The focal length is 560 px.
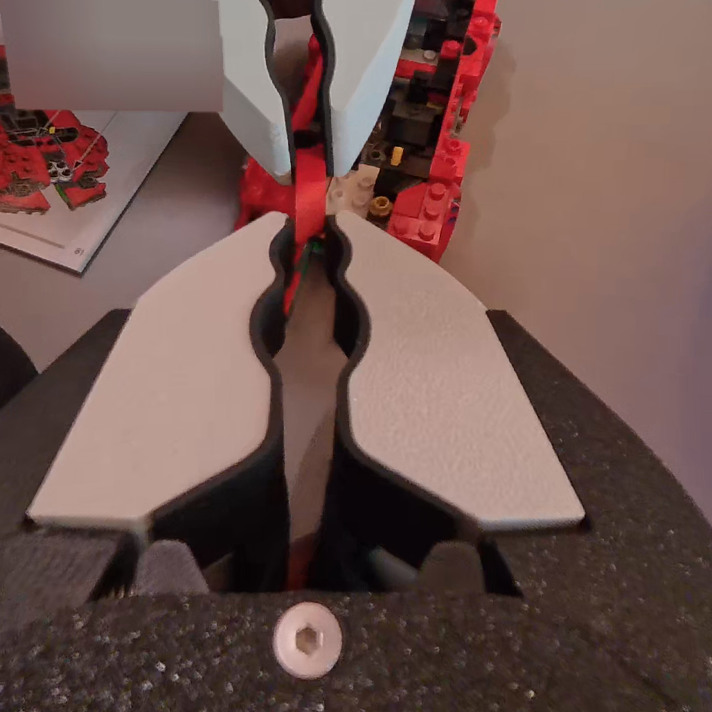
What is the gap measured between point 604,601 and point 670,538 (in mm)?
12

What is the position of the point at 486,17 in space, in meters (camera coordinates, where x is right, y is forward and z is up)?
(0.050, 0.197, 0.132)

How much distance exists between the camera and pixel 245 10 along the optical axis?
12.0cm

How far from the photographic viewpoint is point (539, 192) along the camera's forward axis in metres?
0.20

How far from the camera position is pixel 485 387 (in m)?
0.08

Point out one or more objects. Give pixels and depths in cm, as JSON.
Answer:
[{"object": "grey desk", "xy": [661, 166], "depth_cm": 21.1}, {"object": "half-built red car", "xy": [438, 94], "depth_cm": 20.0}]

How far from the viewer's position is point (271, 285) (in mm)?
98

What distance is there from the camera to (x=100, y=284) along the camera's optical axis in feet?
0.60

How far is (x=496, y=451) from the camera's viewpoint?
0.248 feet

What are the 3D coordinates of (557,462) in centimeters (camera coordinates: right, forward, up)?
(2.5, 7.5, -1.2)

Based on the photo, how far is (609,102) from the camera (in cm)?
22.1

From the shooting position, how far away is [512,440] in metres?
0.08
